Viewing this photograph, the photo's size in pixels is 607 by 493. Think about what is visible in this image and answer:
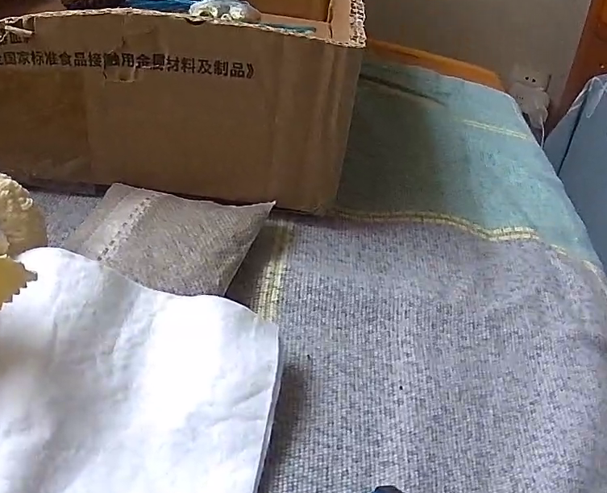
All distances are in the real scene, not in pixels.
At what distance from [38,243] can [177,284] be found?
4.6cm

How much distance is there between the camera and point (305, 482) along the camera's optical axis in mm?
154

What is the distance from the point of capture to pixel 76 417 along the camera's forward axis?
0.144 metres

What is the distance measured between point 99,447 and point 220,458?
0.032m

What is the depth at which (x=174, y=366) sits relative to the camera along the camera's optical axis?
159mm

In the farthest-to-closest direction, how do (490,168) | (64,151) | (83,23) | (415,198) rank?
(490,168), (415,198), (64,151), (83,23)

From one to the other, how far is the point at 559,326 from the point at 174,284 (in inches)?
5.52

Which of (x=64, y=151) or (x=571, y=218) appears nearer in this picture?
(x=64, y=151)

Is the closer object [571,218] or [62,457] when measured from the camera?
[62,457]

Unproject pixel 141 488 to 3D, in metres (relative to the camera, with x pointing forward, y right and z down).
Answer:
(0.136, -0.039, 0.060)

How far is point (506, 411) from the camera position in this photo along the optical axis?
7.20 inches

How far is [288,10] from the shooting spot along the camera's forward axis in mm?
417

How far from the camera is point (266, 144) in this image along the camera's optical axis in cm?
21.9

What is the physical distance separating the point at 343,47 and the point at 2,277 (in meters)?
0.130

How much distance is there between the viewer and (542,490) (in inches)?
6.19

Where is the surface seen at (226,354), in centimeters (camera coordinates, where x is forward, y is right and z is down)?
(16.2, -2.1, 3.0)

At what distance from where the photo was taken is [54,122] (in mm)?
214
